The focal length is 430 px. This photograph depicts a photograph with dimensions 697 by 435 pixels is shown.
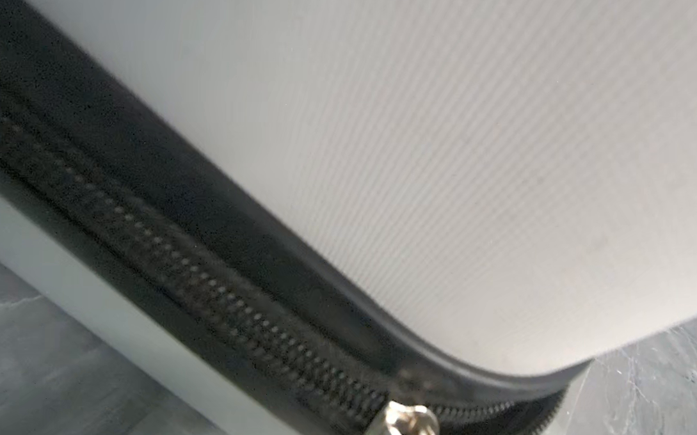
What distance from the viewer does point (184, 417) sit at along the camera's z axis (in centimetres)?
16.6

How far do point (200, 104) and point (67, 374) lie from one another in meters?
0.139

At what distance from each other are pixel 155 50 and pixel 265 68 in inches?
0.69

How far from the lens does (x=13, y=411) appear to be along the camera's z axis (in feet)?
0.499

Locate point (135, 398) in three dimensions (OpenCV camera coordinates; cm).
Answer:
(-7.5, 6.1, 16.4)

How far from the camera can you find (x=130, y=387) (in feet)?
0.543

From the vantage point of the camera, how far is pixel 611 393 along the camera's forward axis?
0.251 meters

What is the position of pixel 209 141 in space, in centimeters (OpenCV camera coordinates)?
(-2.0, -1.0, 6.9)

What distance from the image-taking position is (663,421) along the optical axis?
10.03 inches

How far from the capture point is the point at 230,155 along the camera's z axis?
0.069m

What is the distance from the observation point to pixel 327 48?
53mm

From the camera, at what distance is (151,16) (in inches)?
2.45

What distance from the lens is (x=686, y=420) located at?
0.863 ft

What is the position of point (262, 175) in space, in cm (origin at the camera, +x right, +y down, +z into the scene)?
(-1.3, -0.6, 7.0)
